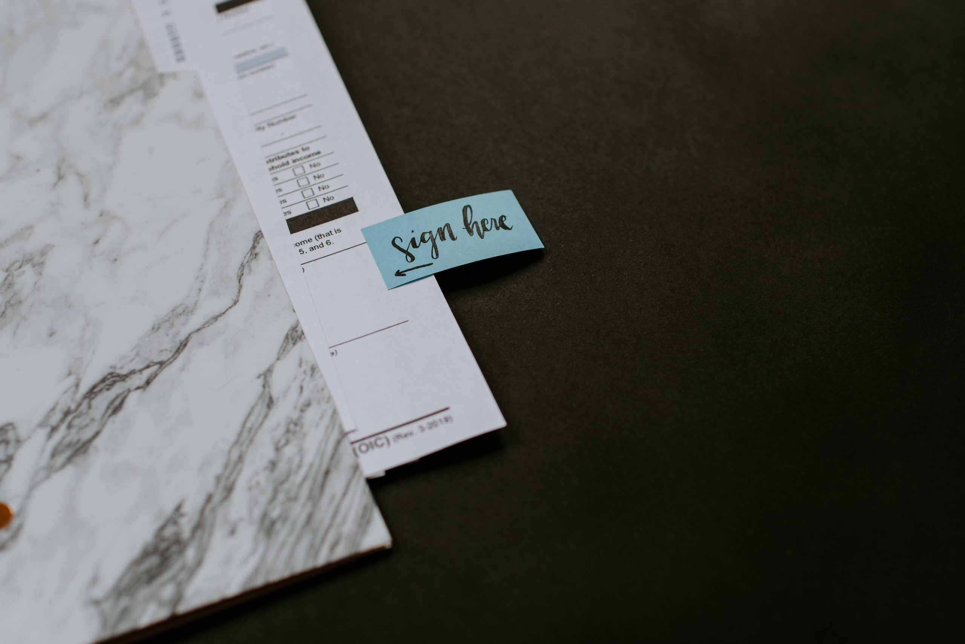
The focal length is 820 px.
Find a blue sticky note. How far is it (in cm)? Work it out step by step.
Pixel: (449, 237)
Endpoints: (371, 254), (528, 219)
Size in the image = sqrt((528 - 371)**2 + (254 - 219)**2) = 161 px
Physical size ~ 4.3 cm
Distance = focal length * physical size / size in the image = 820 * 4.3 / 161 = 21.9 cm
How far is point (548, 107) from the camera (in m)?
0.250
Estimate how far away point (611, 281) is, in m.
0.220
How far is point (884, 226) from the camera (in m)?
0.228
